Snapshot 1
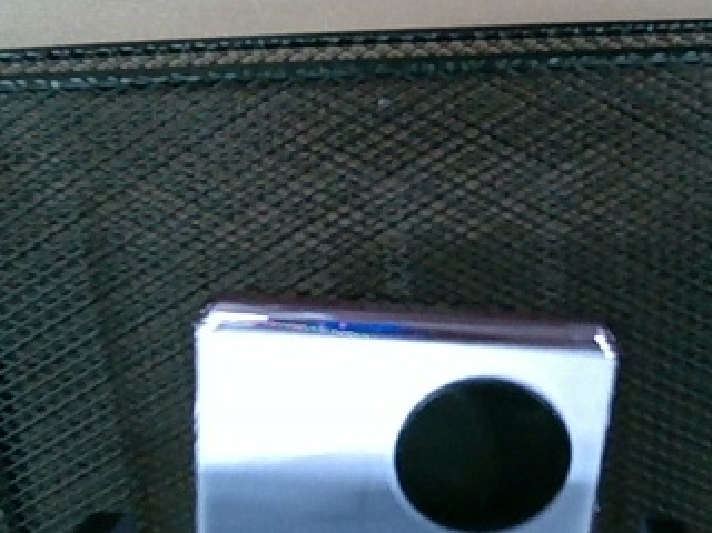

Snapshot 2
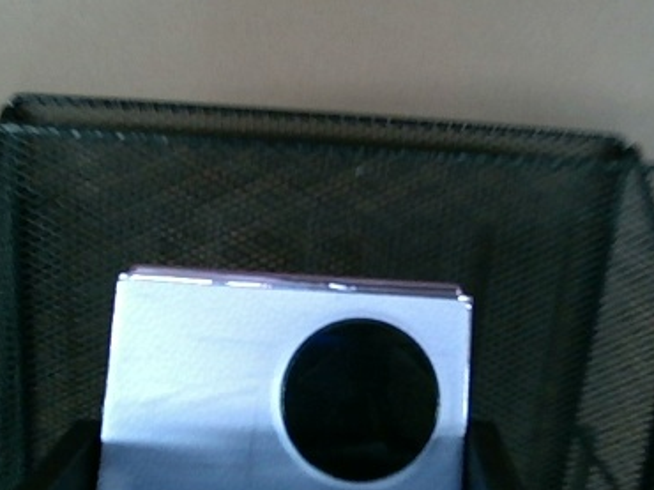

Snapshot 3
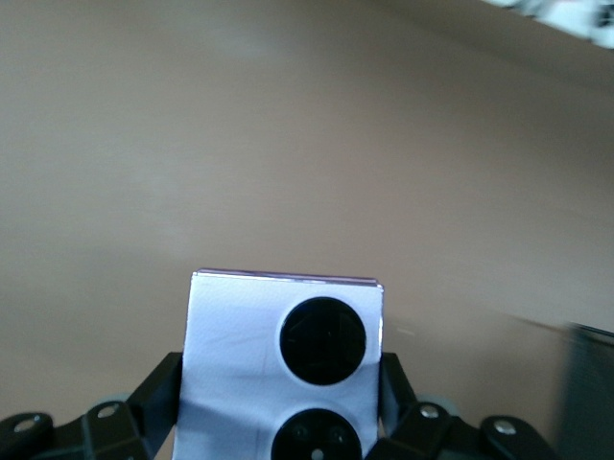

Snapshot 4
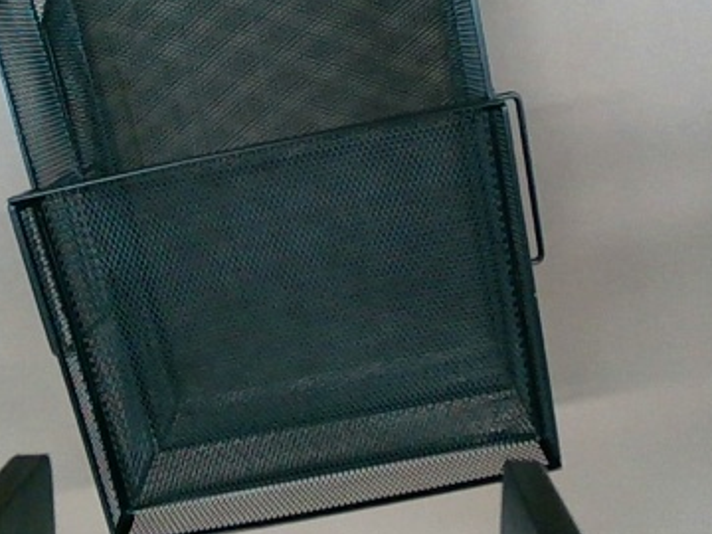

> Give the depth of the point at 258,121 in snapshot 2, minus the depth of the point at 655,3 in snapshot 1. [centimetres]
5.6
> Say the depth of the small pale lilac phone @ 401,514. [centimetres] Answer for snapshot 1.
15.8
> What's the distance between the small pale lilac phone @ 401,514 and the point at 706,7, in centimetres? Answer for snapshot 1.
14.3
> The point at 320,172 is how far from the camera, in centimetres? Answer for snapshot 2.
27.0
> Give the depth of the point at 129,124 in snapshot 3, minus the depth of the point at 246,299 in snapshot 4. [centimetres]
-24.8
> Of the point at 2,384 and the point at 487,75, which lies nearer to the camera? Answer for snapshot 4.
point at 487,75
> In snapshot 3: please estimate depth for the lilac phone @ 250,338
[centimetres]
14.3
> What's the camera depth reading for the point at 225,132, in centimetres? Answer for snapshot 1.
22.4
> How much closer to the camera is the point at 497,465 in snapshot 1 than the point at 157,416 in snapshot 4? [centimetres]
37.0
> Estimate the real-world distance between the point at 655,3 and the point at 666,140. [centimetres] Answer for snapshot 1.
3.5
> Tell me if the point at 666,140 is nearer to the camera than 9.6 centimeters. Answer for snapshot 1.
No.
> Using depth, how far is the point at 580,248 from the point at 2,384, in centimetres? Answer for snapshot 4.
42.8
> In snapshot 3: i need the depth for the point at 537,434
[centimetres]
9.8
